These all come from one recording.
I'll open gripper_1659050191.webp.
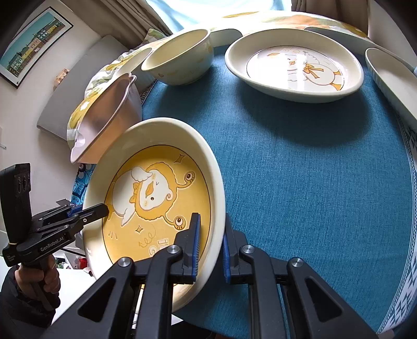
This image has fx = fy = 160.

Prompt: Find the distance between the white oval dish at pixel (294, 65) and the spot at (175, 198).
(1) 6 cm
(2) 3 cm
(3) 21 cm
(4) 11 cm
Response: 3

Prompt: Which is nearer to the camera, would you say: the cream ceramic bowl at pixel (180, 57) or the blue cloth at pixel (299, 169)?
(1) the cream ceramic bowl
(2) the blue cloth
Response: 2

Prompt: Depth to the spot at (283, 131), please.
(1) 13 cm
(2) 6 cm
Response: 1

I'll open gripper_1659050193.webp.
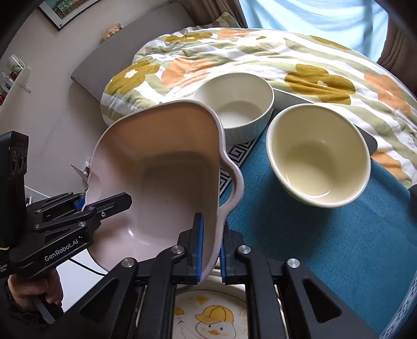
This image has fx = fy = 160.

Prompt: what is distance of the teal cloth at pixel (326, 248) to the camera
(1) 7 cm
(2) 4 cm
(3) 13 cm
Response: 3

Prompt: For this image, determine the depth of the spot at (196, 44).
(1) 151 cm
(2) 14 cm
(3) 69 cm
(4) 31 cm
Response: 3

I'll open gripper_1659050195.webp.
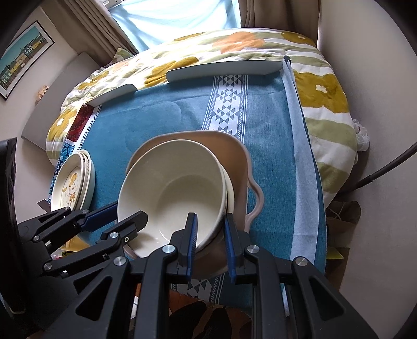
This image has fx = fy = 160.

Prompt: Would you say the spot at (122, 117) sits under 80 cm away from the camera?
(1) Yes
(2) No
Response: 1

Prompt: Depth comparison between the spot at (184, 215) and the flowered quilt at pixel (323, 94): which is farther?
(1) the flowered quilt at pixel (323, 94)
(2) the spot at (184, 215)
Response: 1

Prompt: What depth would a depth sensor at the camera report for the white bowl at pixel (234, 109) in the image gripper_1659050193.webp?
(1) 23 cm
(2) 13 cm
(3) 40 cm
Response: 1

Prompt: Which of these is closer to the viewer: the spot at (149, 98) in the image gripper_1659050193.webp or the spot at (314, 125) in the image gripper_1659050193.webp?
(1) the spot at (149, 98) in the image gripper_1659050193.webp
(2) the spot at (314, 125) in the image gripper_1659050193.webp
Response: 2

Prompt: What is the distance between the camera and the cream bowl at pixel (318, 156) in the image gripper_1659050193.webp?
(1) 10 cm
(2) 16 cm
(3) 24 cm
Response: 2

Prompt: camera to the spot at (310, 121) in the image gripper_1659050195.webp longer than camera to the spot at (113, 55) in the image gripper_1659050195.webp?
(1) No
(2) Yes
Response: 1

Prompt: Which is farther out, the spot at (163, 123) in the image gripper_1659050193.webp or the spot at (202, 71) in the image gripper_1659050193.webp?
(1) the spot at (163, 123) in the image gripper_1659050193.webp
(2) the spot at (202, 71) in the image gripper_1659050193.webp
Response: 2

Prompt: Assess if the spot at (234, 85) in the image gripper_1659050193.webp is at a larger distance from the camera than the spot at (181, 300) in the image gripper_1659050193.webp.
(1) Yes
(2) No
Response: 1

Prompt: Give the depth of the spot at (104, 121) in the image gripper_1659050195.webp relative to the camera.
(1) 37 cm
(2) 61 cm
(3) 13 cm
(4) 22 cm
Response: 1

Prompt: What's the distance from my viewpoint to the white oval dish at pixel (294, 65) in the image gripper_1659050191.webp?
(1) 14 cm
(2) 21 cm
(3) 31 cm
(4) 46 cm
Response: 1

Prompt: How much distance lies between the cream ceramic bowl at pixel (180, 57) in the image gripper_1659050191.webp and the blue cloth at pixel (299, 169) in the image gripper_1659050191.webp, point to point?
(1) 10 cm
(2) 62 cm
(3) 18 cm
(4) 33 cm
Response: 3

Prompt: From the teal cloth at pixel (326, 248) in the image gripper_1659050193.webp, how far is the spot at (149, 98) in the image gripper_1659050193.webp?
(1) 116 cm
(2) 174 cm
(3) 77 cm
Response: 3

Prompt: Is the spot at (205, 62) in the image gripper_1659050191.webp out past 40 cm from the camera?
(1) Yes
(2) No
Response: 2

